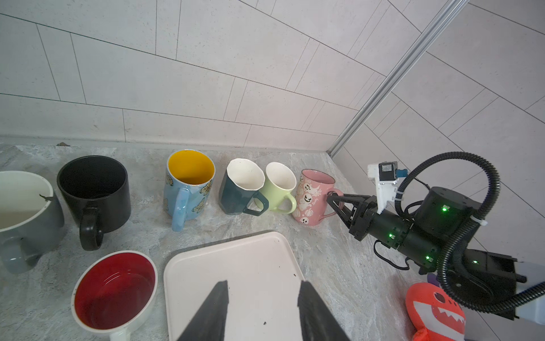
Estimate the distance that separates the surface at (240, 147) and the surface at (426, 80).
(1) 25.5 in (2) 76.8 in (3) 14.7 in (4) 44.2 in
1
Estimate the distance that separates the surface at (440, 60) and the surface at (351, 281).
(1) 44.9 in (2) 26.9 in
2
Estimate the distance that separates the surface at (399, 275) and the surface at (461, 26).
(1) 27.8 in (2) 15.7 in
1
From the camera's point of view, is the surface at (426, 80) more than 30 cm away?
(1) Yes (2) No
1
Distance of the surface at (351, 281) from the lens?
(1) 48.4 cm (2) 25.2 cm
1
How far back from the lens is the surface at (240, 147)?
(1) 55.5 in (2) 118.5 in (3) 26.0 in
3
